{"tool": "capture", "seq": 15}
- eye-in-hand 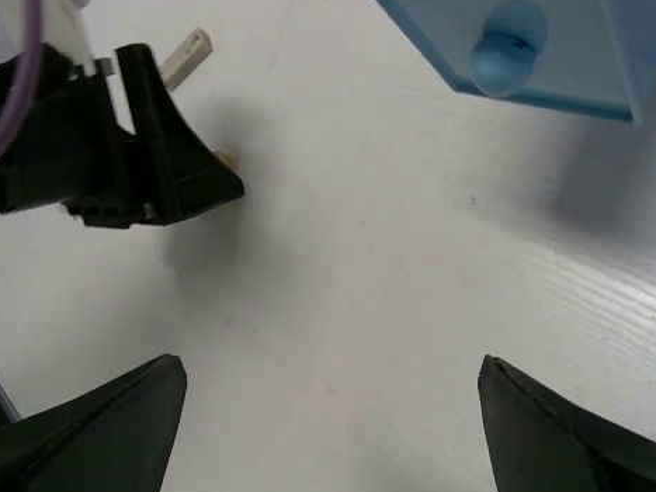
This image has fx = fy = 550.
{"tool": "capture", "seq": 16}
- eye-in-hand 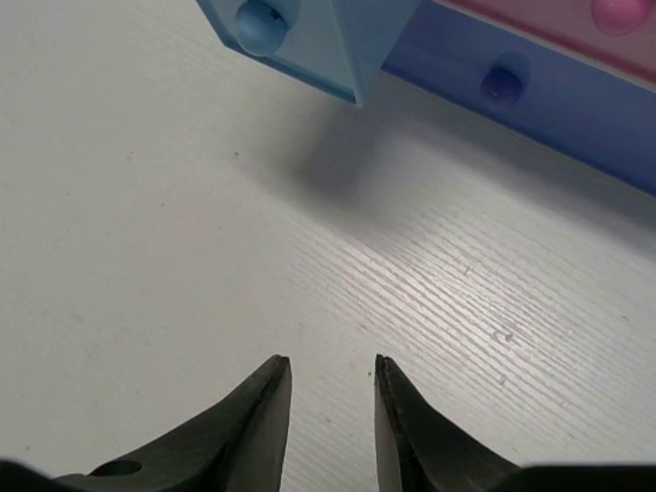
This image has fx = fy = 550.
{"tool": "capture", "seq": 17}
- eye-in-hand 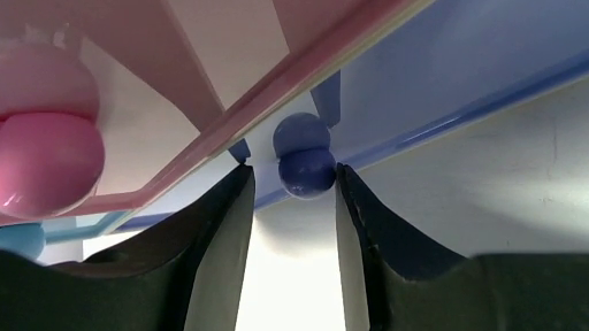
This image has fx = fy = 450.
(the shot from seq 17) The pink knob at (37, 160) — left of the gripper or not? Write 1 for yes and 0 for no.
1
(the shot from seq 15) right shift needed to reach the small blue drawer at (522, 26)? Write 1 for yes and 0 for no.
1
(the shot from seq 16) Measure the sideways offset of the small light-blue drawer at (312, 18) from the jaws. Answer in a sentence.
With respect to the gripper tips, the lateral displacement of the small light-blue drawer at (312, 18) is 9 mm left.
